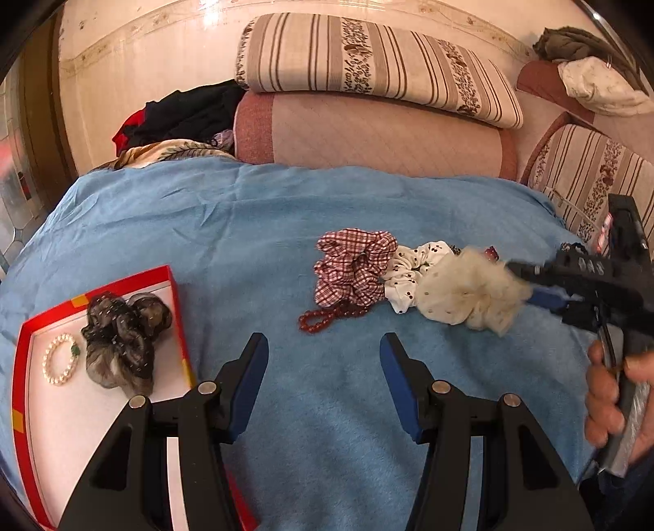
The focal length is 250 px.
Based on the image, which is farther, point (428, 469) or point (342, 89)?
point (342, 89)

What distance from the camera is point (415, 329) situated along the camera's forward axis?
24.3 cm

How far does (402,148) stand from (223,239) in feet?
1.532

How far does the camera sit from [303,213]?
37.1cm

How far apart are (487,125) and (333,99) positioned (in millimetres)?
442

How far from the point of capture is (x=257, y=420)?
17.0cm

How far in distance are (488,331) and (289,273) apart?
0.800 ft

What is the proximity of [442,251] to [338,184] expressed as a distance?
0.273 m

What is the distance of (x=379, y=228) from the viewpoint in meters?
0.358

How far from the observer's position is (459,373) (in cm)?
20.6

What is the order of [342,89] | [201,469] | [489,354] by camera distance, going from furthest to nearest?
[342,89] → [489,354] → [201,469]

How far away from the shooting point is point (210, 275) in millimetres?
272

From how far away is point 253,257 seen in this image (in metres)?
0.296

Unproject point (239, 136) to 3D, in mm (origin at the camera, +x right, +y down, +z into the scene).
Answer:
(-213, -342, 530)

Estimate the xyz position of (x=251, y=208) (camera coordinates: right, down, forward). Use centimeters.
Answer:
(-11.3, -9.9, 36.3)

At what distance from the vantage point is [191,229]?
33.4cm

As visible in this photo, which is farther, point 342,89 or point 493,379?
point 342,89

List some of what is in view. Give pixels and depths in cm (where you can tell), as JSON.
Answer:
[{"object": "blue blanket", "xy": [253, 229], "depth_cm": 34.3}, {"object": "dark red bead bracelet", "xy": [329, 317]}, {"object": "pink bolster", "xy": [368, 134], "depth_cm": 51.7}, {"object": "striped pillow", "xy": [368, 61], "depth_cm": 39.9}, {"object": "cream dotted scrunchie", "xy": [470, 288], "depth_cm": 20.6}, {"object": "pearl bracelet", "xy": [60, 364]}]
